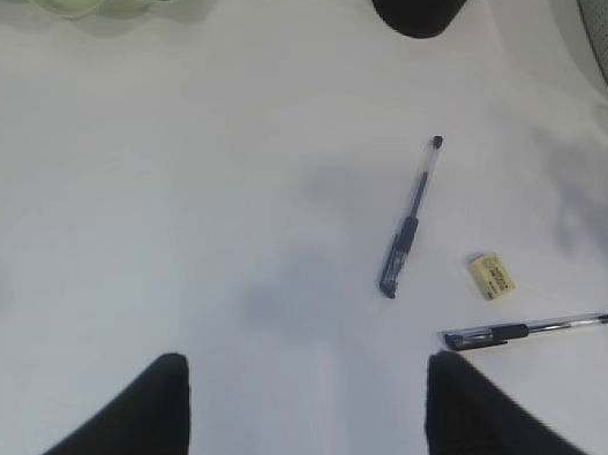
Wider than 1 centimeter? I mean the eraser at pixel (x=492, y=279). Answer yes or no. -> Yes.
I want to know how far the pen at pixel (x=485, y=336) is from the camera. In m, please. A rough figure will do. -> I'd estimate 0.42 meters.
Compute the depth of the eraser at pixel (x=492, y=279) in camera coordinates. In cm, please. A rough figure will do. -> 43 centimeters or so.
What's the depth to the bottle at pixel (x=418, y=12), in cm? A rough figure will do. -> It's 48 centimeters away.
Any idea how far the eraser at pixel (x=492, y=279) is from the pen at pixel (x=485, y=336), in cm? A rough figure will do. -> Close to 4 centimeters.
